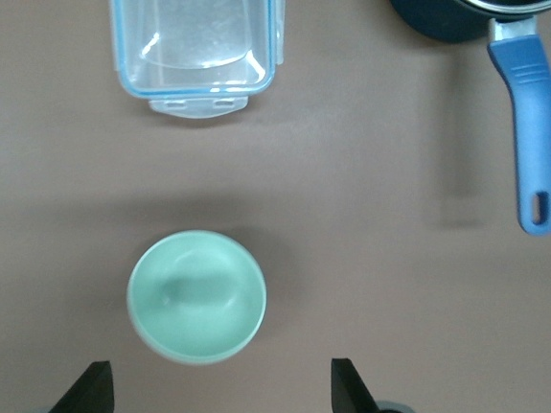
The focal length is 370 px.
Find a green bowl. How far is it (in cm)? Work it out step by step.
Position in the image: (196, 289)
Edge pixels: (196, 230), (196, 363)
Apparent size = 363 − 230 = 133 px
Real size ≈ 13.7 cm
Depth = focal length × real size / apparent size = 370 × 13.7 / 133 = 38.1 cm
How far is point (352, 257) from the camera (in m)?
0.397
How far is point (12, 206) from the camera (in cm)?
38.4
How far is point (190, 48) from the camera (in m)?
0.332
